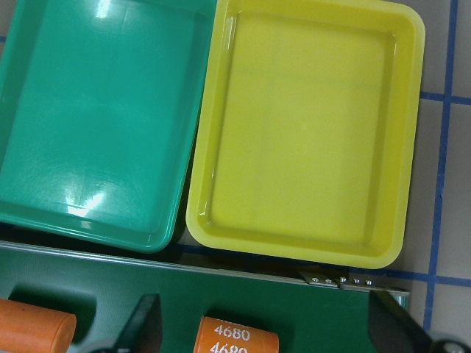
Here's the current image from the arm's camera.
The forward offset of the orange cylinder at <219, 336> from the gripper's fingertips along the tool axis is 0.17 m.
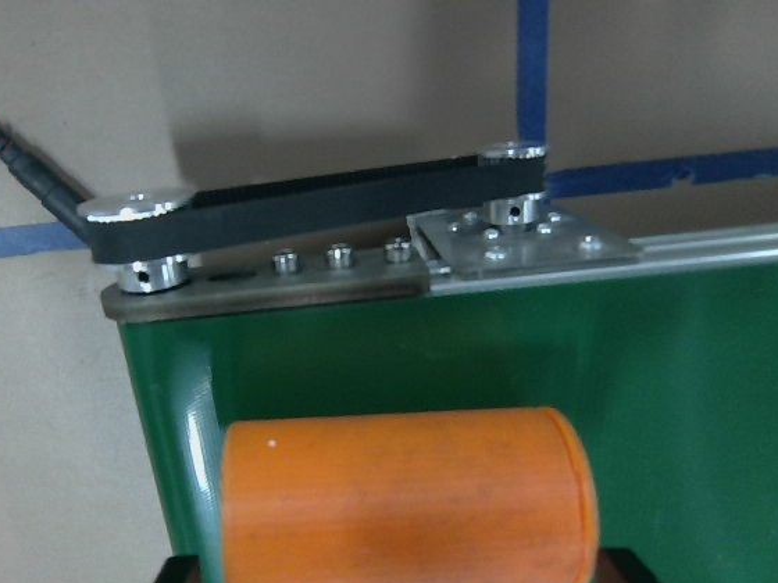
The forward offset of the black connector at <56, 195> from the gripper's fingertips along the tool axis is 0.06 m.
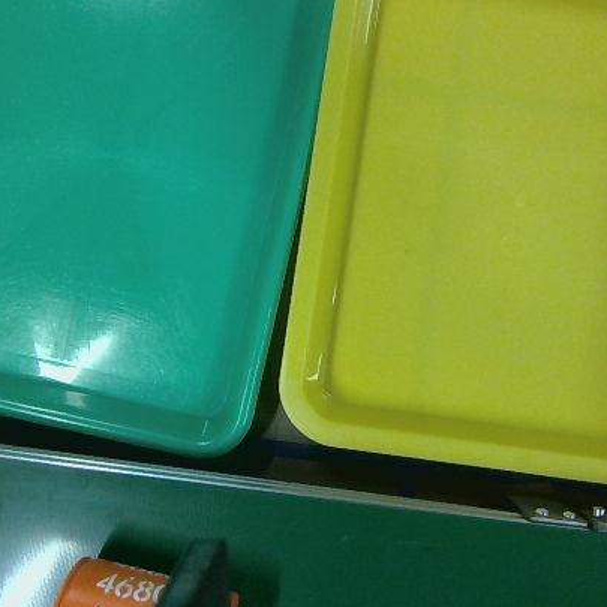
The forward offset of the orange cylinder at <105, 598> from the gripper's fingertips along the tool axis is 0.17 m.
